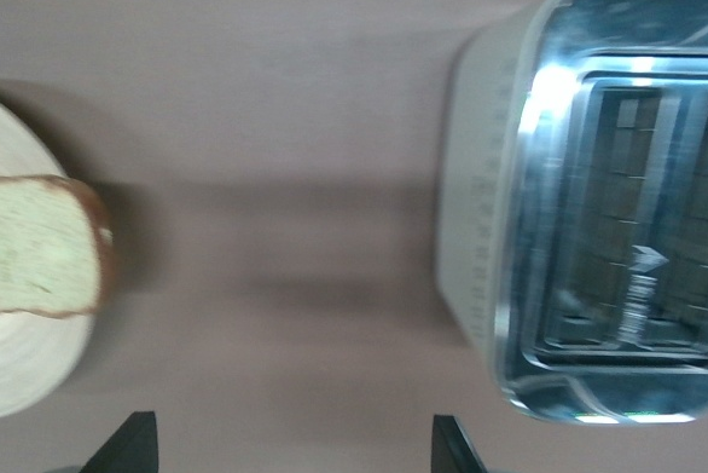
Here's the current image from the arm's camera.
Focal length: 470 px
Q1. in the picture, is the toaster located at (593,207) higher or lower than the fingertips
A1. Higher.

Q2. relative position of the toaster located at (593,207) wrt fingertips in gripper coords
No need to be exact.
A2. 15 cm to the right, 8 cm up and 9 cm forward.

